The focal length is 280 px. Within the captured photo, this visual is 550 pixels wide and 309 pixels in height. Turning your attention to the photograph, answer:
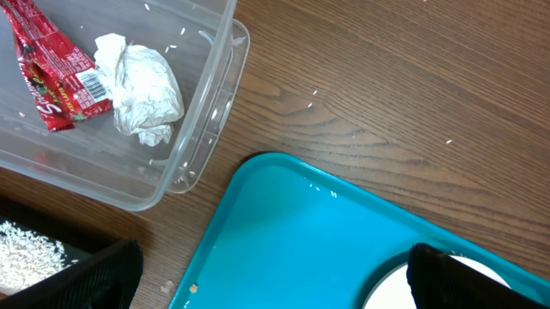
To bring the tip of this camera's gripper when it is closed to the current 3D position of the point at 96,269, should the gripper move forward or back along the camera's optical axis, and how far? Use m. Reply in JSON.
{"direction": "back", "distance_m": 0.023}

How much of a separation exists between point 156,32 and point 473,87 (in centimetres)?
35.2

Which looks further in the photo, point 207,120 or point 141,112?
point 207,120

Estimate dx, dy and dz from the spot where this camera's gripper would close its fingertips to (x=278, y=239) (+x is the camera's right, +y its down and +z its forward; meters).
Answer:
(0.004, 0.059, 0.211)

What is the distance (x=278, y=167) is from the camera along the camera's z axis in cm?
30.3

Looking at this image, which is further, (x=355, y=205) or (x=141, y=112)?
(x=355, y=205)

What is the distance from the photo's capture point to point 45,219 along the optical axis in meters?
0.298

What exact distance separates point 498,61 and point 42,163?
511mm

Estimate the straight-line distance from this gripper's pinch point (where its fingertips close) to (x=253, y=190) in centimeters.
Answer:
20.9

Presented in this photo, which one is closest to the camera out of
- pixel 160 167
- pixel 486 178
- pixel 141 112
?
pixel 141 112

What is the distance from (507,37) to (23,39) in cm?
48.6

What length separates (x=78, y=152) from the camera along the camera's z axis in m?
0.291

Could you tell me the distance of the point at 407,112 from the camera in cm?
31.1

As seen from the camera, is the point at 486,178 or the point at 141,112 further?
the point at 486,178

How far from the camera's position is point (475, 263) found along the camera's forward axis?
315 mm

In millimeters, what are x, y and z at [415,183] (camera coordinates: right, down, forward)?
(157, 31, 314)

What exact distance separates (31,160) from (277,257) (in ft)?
0.913

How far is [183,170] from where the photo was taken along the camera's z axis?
29.7 cm

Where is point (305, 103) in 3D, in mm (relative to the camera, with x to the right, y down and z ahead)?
(32, -57, 305)

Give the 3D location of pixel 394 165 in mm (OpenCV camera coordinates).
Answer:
(132, 11, 312)

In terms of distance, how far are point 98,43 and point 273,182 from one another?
21.3 centimetres

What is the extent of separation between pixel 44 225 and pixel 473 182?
47.7 cm

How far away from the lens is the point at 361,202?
12.10 inches

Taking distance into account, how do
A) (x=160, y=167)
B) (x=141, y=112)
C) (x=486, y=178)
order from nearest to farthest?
(x=141, y=112), (x=160, y=167), (x=486, y=178)

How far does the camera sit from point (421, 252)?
88 mm

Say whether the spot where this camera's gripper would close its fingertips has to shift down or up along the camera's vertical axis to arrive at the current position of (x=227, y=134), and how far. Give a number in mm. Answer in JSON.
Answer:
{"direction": "up", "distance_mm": 57}

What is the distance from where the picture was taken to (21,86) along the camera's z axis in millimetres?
286
